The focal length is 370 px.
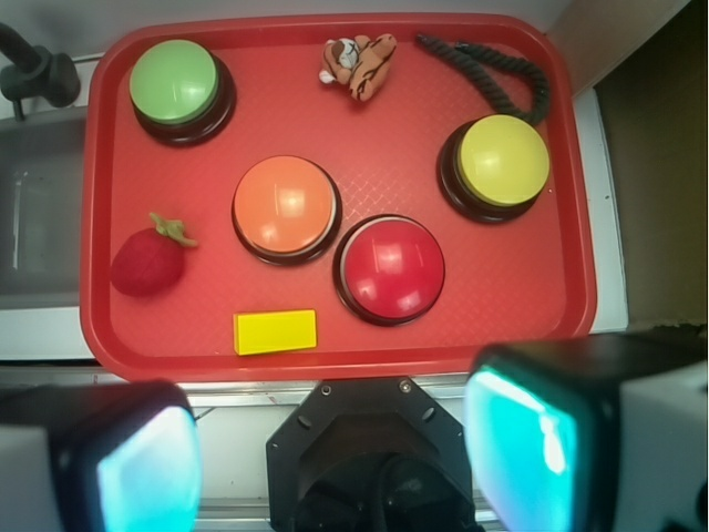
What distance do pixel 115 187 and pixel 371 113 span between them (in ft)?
0.734

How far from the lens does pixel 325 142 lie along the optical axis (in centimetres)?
30.3

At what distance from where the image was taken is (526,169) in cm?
27.2

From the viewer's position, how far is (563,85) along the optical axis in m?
0.301

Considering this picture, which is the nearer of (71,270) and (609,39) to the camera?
(609,39)

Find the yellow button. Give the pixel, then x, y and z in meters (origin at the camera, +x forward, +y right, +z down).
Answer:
(502, 162), at (0.270, 0.125, -0.082)

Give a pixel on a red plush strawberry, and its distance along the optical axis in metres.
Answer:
(147,262), 0.260 metres

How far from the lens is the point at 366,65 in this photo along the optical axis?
0.923ft

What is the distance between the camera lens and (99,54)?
31.8 centimetres

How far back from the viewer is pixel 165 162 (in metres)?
0.300

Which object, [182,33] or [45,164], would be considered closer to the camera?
[182,33]

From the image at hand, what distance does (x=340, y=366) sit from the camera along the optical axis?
0.278 metres

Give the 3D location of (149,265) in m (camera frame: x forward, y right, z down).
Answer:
(0.261, -0.136, -0.004)

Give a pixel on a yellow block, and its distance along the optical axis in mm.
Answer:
(275, 331), 276 mm

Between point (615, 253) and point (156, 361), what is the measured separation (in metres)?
0.397

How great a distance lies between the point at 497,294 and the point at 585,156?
152mm

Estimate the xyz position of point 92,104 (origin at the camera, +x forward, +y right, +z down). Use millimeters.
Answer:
(286, -202, -138)

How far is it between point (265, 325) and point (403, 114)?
208 mm

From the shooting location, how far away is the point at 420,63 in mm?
312

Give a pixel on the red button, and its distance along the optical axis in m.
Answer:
(390, 266), 0.269 m

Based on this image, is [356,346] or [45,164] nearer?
[356,346]

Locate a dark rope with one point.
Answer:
(499, 67)

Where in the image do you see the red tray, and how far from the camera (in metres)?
(332, 355), 0.286 metres
